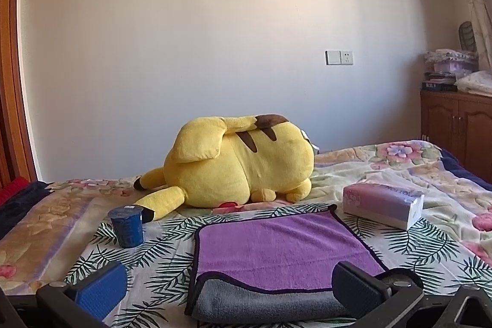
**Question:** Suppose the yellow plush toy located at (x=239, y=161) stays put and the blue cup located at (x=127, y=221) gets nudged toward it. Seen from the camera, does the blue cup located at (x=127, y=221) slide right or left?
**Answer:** right

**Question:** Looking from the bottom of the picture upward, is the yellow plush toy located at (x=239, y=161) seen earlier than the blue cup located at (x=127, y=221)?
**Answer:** no

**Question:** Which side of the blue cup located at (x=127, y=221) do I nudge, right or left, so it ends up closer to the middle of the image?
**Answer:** left

